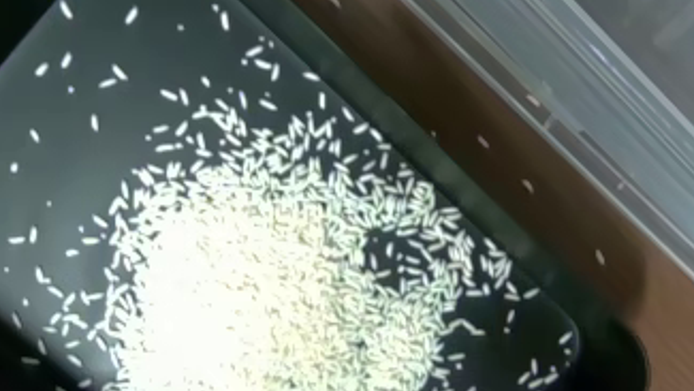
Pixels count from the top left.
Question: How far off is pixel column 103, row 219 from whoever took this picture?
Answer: 26.8 centimetres

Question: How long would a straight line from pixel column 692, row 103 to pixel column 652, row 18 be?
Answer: 3.7 centimetres

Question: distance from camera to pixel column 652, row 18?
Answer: 27.0 centimetres

